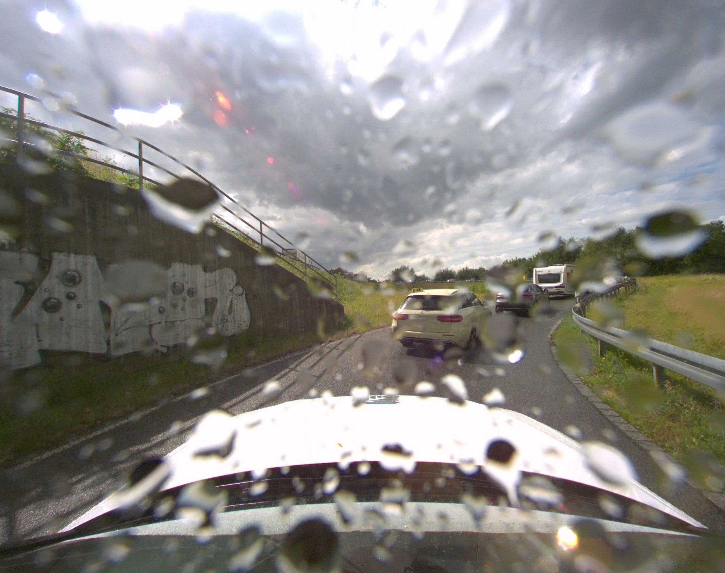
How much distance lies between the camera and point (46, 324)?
4785mm

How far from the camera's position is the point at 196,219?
24.8 ft

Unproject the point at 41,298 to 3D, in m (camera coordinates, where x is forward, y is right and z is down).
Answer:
(4.75, -5.09, 0.18)

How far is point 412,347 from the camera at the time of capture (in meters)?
6.48

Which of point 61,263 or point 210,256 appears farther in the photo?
point 210,256

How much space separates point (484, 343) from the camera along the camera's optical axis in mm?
7561

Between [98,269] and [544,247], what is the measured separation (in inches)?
3437

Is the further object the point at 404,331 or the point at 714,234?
the point at 714,234

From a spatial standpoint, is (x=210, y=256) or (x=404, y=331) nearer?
(x=404, y=331)

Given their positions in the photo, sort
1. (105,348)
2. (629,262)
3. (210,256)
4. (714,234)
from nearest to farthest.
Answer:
(105,348) < (210,256) < (714,234) < (629,262)

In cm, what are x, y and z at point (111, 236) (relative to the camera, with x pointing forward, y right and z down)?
(578, -488, -96)

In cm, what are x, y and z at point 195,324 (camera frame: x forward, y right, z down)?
(727, -411, 94)

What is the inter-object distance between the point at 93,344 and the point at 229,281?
336cm

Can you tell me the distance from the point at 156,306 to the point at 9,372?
231 centimetres

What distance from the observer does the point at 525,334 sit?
28.4 feet

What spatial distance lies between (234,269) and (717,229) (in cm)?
8120

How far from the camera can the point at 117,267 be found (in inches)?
229

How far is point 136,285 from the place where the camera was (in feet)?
20.2

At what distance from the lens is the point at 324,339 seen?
858cm

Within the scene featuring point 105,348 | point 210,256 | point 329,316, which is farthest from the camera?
point 329,316

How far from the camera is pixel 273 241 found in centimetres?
1027

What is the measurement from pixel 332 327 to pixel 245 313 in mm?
3362

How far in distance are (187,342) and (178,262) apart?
1915mm
